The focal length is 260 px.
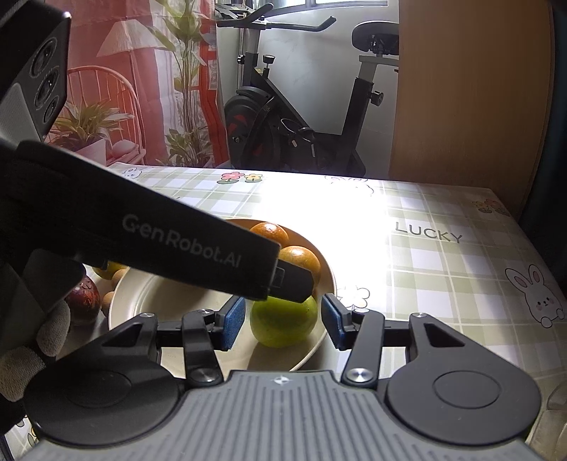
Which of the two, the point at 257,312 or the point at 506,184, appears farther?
the point at 506,184

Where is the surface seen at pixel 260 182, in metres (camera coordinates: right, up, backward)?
(-0.034, 0.087, -0.428)

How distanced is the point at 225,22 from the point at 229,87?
507mm

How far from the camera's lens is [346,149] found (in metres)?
0.949

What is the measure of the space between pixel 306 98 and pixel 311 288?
134.6cm

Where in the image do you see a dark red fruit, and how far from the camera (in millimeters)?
(83,301), 183 millimeters

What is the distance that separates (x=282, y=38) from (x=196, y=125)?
0.690 meters

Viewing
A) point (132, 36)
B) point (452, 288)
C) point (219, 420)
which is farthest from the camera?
point (132, 36)

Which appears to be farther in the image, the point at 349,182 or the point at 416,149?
the point at 416,149

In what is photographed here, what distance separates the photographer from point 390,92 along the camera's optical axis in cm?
98.0

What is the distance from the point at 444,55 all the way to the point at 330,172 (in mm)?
720

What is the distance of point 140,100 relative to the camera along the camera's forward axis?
0.706 m

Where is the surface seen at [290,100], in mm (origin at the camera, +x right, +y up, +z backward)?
(49, 732, -1312)

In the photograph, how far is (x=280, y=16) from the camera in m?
1.054

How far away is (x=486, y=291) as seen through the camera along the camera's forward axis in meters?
0.209

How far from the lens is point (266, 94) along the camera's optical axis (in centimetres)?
107.2

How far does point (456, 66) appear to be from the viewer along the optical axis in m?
0.326

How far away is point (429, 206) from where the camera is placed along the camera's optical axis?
347mm
